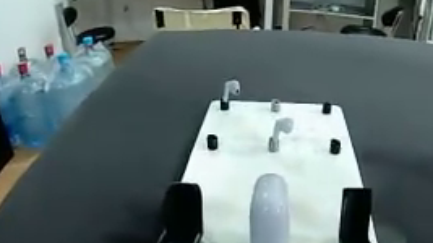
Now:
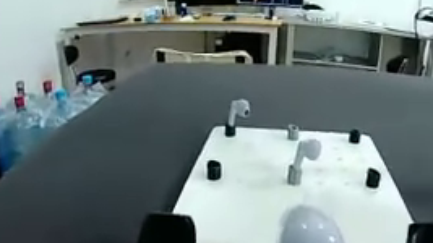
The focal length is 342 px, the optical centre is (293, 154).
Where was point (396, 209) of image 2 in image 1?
[351, 172]
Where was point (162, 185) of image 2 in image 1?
[171, 156]
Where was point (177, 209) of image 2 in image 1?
[185, 178]
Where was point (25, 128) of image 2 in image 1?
[30, 94]
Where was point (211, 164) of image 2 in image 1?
[210, 137]
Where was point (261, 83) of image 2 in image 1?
[255, 51]
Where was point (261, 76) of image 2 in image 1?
[255, 44]
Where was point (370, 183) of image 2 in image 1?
[333, 151]
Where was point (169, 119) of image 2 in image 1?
[174, 93]
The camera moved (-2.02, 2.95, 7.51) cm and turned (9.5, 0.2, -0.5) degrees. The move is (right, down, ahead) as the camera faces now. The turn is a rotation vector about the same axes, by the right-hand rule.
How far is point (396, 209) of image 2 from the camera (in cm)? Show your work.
Match in image 1: (351, 172)
Lens distortion: too large to triangulate
Depth: about 23.0 cm
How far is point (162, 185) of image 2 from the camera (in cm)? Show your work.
Match in image 1: (171, 156)
Lens distortion: too large to triangulate
Depth: about 24.8 cm
